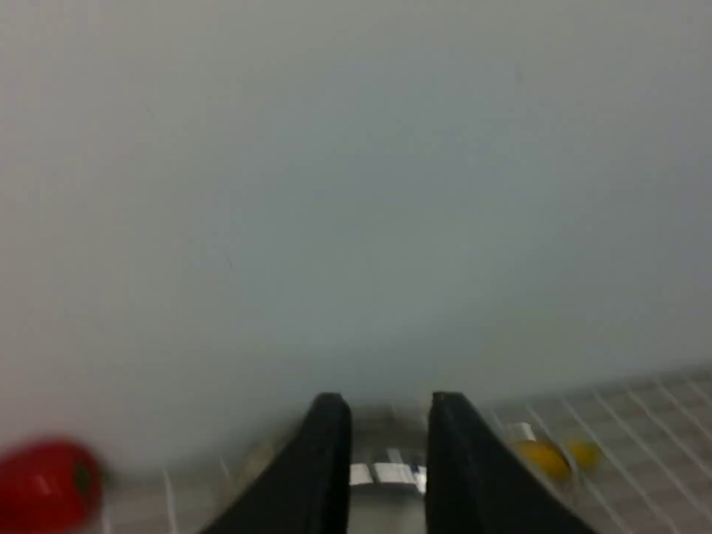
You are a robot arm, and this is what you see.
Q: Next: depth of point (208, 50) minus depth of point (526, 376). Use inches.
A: -8.9 in.
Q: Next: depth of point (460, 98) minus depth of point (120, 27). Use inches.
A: 3.2 in.
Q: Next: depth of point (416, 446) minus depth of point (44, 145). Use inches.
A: 7.1 in.
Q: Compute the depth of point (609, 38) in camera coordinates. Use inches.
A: 18.6 in.
